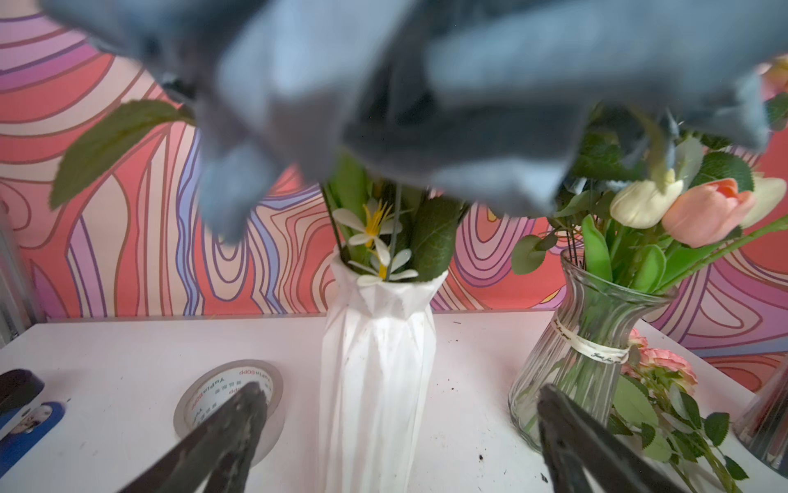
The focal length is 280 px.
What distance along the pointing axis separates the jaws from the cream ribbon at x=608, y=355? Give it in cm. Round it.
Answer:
13 cm
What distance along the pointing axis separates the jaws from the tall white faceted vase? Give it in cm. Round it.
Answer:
5 cm
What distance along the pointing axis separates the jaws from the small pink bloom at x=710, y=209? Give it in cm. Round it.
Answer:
11 cm
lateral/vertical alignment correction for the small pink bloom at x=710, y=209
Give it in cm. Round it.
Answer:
20 cm right and 3 cm up
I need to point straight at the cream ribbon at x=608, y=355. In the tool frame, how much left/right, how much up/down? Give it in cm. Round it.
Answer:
21 cm right and 13 cm down
